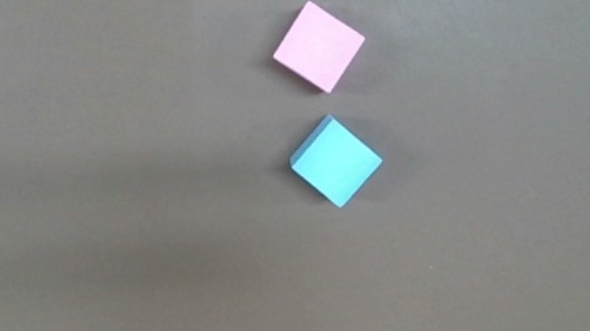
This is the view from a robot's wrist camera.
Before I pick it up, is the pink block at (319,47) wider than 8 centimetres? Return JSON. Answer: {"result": false}
